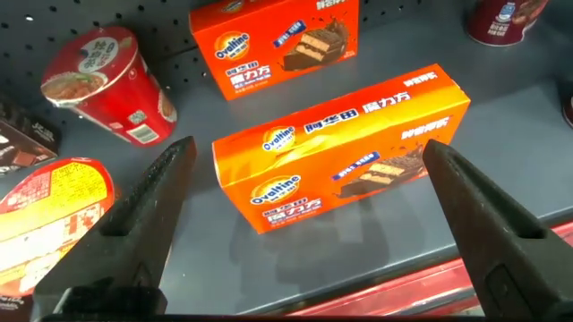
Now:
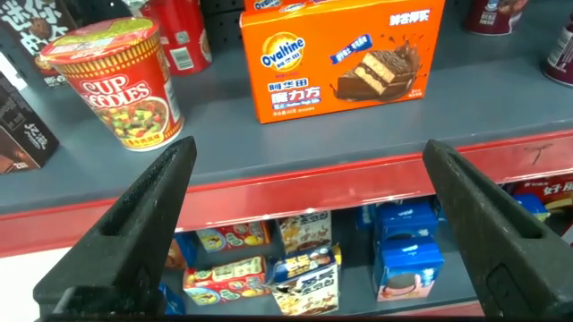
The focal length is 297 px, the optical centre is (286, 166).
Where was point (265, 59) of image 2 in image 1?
[256, 200]
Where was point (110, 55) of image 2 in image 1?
hidden
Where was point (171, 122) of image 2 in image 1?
hidden
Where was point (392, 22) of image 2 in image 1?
[404, 136]
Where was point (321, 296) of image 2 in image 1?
hidden
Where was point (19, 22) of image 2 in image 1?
out of view
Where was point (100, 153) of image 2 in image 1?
hidden
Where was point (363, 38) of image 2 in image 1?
[370, 155]
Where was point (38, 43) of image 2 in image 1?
out of view
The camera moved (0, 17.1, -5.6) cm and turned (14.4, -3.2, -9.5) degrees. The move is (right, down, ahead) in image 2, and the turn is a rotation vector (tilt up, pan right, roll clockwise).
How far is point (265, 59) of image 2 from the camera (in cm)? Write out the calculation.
Match in image 1: (256, 200)
Lens distortion: small
Without the rotation = (256, 200) rotated by (-14.4, 3.2, 9.5) degrees = (259, 274)
Parallax in y = 274 − 59 = 215 px
Pixels from centre = 274 − 166 = 108 px
Depth = (focal length × move down − pixels from centre × move ahead) ÷ parallax = (297 × 17.1 − 108 × (-5.6)) ÷ 215 = (5078.7 − (-604.8)) ÷ 215 = 5683.5 ÷ 215 = 26.4 cm
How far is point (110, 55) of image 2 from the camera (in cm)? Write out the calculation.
Match in image 1: hidden, so can't triangulate
Estimated depth ≈ 22.4 cm
